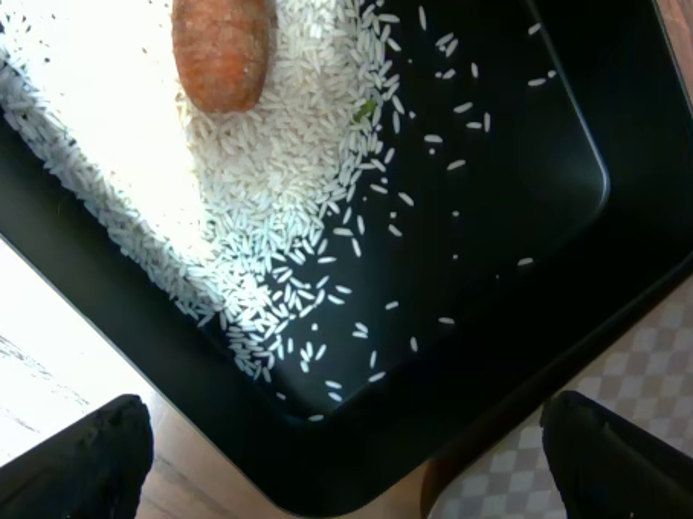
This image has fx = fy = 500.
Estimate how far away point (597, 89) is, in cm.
18.2
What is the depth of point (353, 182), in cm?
18.0
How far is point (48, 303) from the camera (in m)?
0.170
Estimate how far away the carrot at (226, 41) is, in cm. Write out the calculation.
Real span ≈ 2.5 cm
Endpoints: (173, 41), (267, 41)
Span in pixels = 267 - 173 = 94 px
Depth = focal length × real span / span in pixels = 500 × 2.5 / 94 = 13.3 cm
